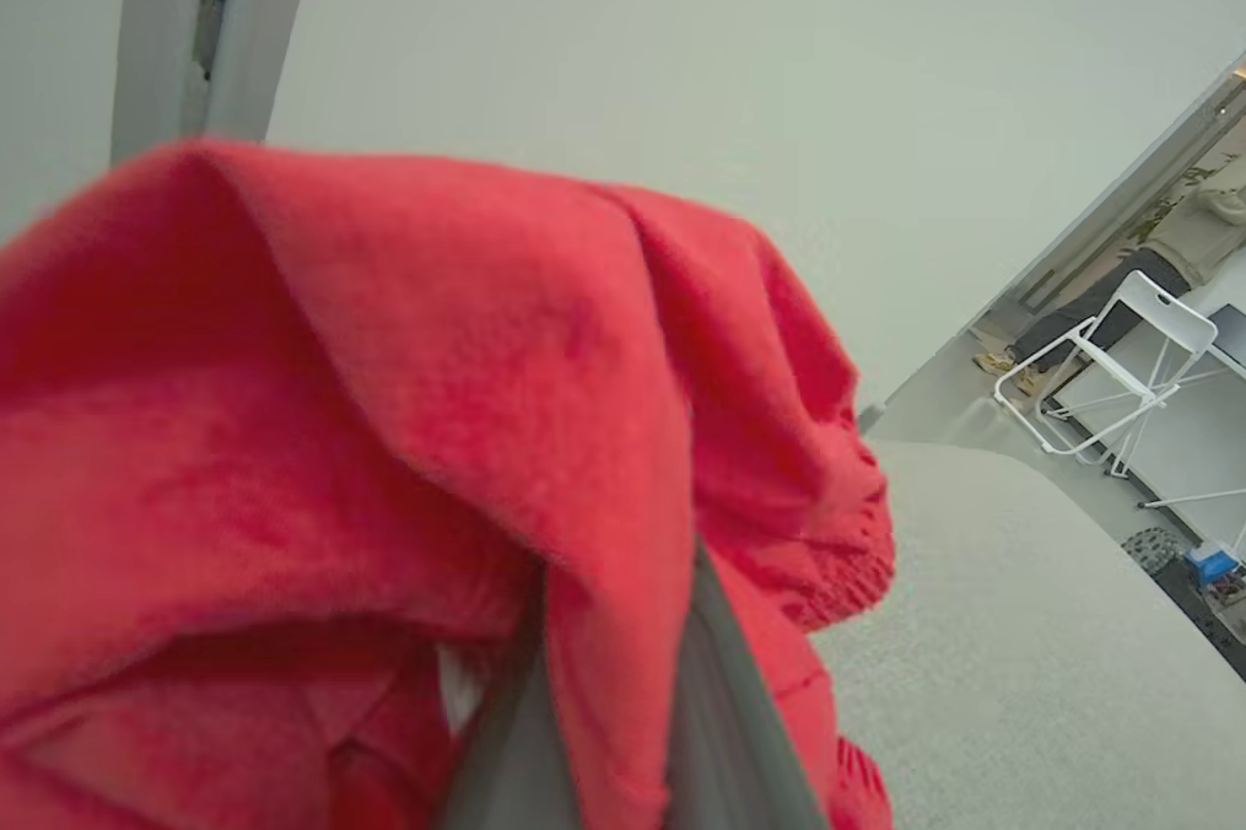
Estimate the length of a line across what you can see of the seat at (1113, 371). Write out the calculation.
Physical span ≈ 44.1 cm
Edge pixels: (1072, 329), (1151, 410)
Apparent span = sqrt((1151 - 1072)^2 + (410 - 329)^2) = 113 px
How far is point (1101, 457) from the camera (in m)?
2.577
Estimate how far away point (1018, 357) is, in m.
2.825
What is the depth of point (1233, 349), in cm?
218.1
